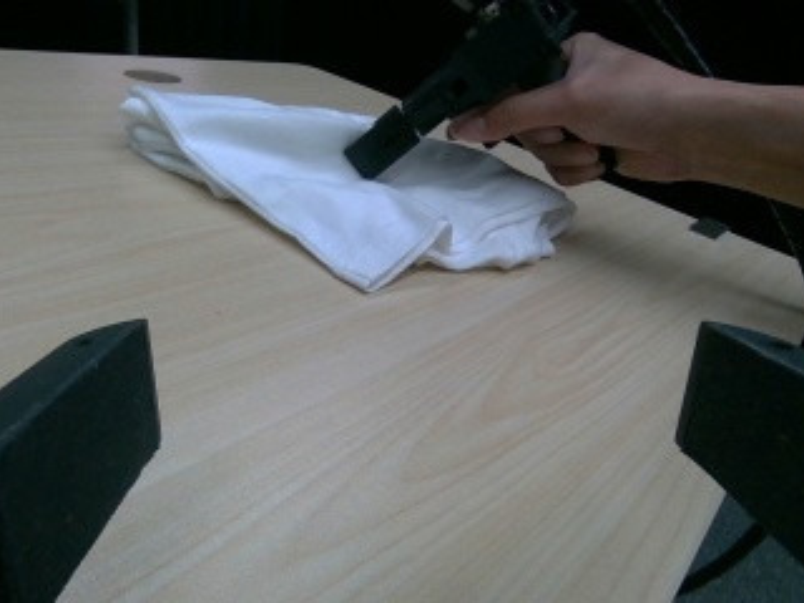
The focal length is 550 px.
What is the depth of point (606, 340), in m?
0.243
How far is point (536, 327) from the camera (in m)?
0.240
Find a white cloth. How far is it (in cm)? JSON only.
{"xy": [363, 217], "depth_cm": 26.6}
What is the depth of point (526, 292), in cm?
26.9
